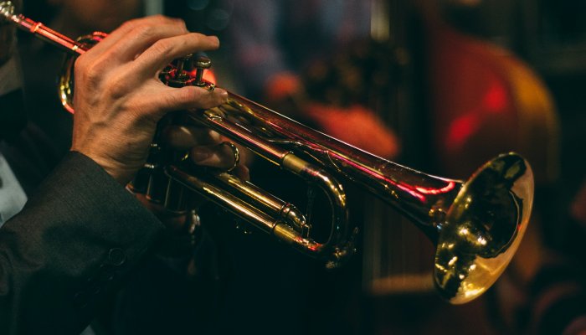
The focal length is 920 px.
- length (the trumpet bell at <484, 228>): 4.7 inches
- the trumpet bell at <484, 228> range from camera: 27.0 inches
